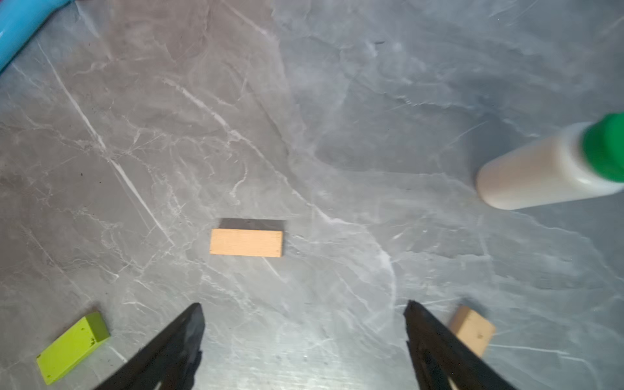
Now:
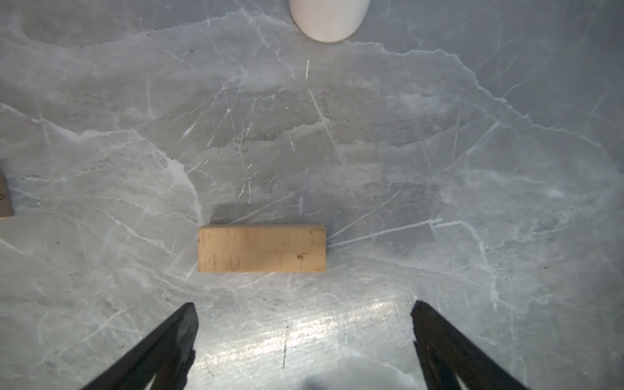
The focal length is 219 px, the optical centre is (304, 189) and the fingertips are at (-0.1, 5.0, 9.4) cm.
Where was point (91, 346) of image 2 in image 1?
[306, 355]
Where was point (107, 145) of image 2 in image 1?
[346, 230]
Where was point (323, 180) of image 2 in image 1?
[480, 296]
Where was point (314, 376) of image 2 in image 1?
out of view
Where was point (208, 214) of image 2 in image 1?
[399, 293]
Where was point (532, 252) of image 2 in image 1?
out of view
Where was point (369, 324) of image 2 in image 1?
out of view
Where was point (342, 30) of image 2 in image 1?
[512, 205]
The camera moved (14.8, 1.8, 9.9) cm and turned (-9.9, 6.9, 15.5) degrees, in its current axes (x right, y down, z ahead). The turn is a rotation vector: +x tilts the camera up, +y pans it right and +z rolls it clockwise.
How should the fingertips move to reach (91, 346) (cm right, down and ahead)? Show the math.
Match in image 1: (306, 355)
Lens distortion: small
Corrected for the turn = (306, 355) rotated by (9.9, -6.9, -15.5) degrees = (316, 299)
Disparity in x = 316 - 91 = 225 px
Pixels from centre = 316 - 304 = 12 px
Depth = (focal length * move right - pixels from centre * move ahead) / disparity = (219 * 14.8 - 12 * 9.9) / 225 = (3241.2 - 118.8) / 225 = 3122.4 / 225 = 13.9 cm
Right of the camera ~ -13.5 cm
Down from the camera ~ 9.4 cm
Offset = (right, down, depth) - fingertips = (-13.5, 9.4, 13.9) - (-0.1, 5.0, 9.4) = (-13.4, 4.4, 4.5) cm
Between the fingers? no
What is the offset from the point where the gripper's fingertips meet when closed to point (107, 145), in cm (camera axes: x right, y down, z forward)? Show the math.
Match in image 1: (346, 230)
Lens distortion: small
Corrected for the turn = (346, 230) rotated by (9.9, -6.9, -15.5) degrees = (323, 183)
Disparity in x = 323 - 107 = 216 px
Pixels from centre = 323 - 304 = 19 px
Depth = (focal length * move right - pixels from centre * move ahead) / disparity = (219 * 14.8 - 19 * 9.9) / 216 = (3241.2 - 188.1) / 216 = 3053.1 / 216 = 14.1 cm
Right of the camera ~ -12.7 cm
Down from the camera ~ -2.6 cm
Offset = (right, down, depth) - fingertips = (-12.7, -2.6, 14.1) - (-0.1, 5.0, 9.4) = (-12.6, -7.6, 4.7) cm
Between the fingers? no
